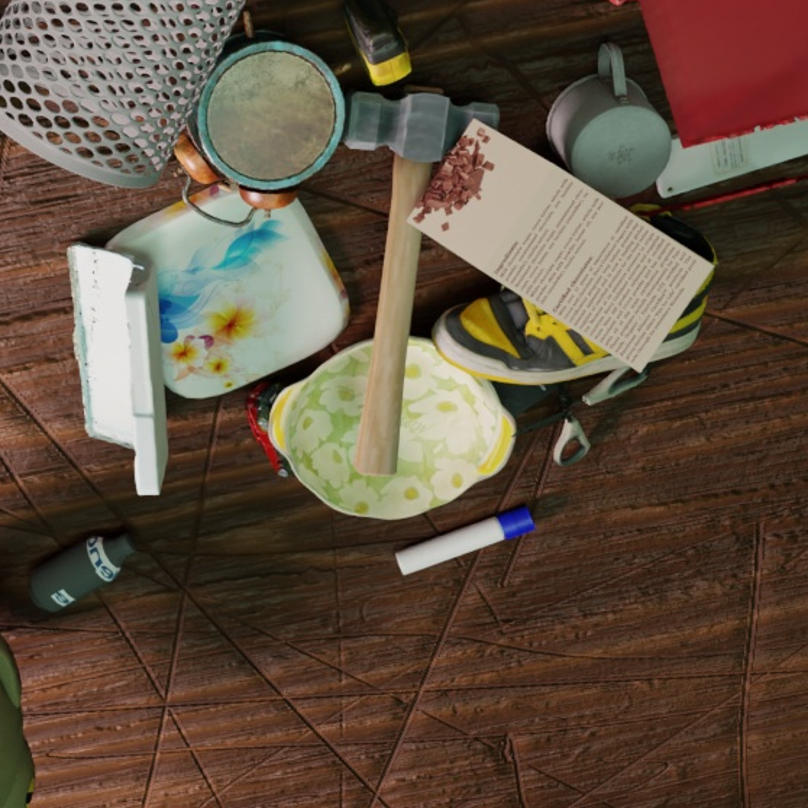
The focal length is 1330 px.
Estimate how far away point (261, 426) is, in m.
1.176
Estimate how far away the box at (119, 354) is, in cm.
112.1
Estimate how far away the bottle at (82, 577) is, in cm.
125.6
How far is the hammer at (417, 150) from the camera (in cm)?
108.2
